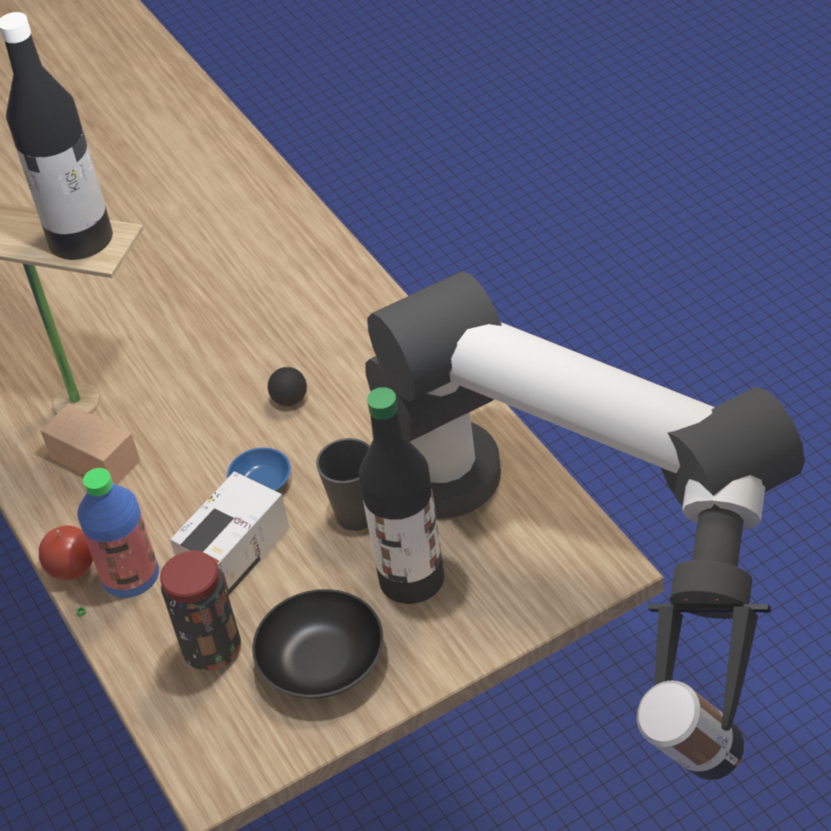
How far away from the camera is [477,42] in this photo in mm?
3965

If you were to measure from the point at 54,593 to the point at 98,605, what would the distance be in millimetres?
59

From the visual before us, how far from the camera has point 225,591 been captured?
6.496 feet

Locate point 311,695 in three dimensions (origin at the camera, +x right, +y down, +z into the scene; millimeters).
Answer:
(-112, 302, 1960)

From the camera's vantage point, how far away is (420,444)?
2.103 meters

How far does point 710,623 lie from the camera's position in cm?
285.2

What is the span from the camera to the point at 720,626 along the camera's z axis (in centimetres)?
284.7

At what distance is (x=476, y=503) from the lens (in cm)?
214.6

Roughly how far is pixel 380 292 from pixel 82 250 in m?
0.486

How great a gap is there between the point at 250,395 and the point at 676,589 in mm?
708

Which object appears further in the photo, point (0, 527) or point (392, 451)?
point (0, 527)

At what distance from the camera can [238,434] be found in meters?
2.282

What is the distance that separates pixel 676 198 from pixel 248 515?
1692 mm

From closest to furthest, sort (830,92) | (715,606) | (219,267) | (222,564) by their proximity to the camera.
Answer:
(715,606) → (222,564) → (219,267) → (830,92)

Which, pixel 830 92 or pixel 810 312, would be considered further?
pixel 830 92

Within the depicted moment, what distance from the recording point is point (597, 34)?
3.940 m

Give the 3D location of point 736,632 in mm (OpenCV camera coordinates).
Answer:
(319, 216, 1810)
